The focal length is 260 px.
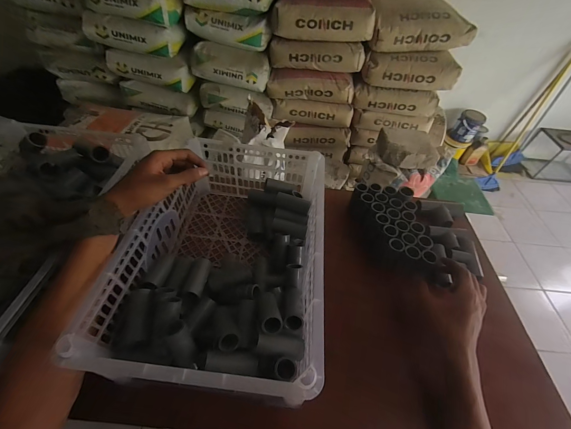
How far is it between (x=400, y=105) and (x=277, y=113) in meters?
0.595

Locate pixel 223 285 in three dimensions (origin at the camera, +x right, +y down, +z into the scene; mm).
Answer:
(-101, 115, 420)

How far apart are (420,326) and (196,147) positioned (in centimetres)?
51.5

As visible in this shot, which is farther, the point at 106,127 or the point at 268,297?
the point at 106,127

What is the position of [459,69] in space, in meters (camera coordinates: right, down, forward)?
(0.754, -0.626, 1.116)

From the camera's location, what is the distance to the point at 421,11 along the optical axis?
1065mm

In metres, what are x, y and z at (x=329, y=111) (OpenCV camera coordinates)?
(0.217, -0.508, 1.270)

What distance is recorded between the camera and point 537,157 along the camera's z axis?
1910 mm

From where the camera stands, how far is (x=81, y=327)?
285mm

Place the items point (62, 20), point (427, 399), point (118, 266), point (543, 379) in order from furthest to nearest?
point (62, 20) > point (543, 379) > point (427, 399) > point (118, 266)

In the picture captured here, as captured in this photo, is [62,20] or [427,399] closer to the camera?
[427,399]

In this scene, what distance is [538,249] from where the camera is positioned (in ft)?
4.935

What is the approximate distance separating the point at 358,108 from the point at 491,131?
1.305 metres

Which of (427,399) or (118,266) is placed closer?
(118,266)

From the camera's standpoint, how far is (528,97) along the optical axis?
67.21 inches

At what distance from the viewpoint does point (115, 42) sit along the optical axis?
1.082 m

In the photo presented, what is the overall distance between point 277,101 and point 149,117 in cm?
59.8

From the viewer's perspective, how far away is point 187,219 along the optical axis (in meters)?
0.553

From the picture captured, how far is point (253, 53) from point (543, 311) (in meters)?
1.891

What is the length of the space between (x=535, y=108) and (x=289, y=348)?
2.291m

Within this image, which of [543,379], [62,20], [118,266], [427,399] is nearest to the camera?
[118,266]

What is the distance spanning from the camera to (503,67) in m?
1.789

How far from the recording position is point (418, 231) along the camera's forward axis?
504 millimetres
